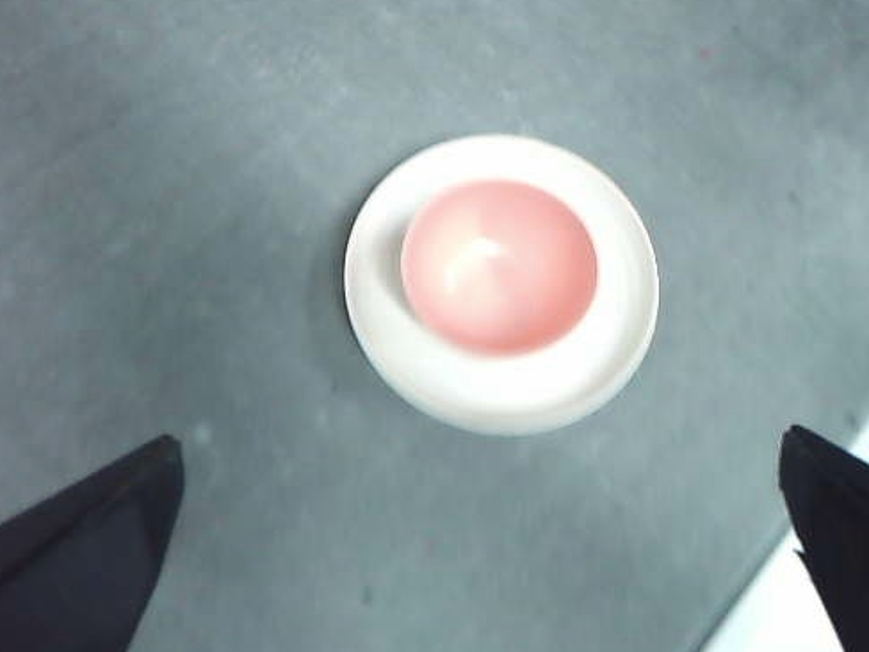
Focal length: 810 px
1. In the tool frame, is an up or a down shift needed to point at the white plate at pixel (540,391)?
down
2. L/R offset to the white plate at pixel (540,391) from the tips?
right: 3 cm
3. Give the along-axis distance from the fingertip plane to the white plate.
34 cm
